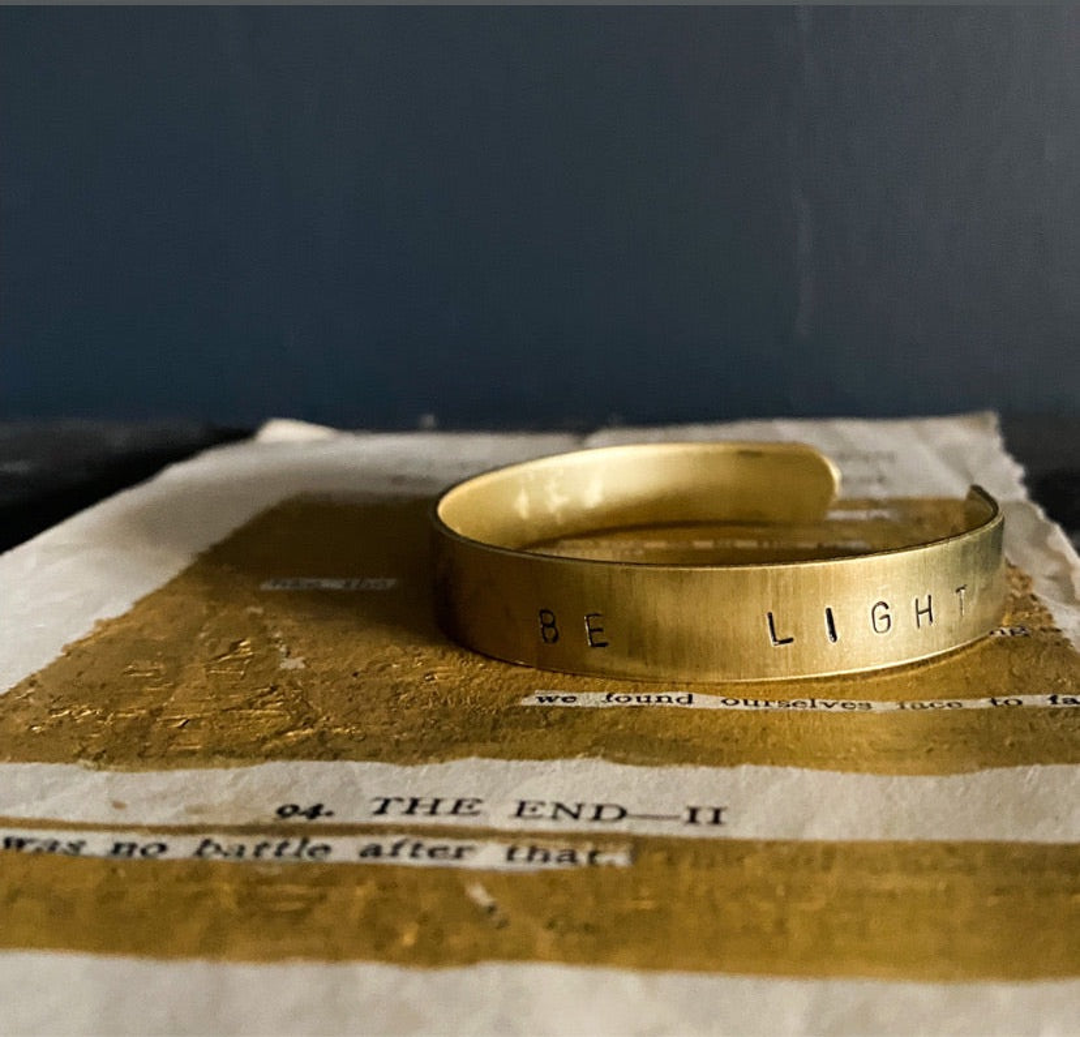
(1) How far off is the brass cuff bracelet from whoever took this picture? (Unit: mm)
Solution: 213
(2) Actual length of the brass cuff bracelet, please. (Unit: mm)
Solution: 61
